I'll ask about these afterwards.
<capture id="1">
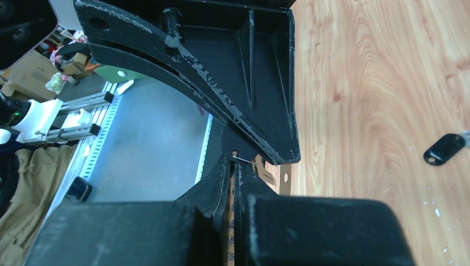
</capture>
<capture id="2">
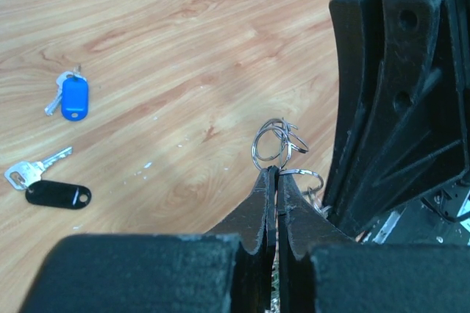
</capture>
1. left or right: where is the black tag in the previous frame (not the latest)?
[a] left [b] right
[b]
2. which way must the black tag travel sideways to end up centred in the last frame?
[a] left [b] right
[b]
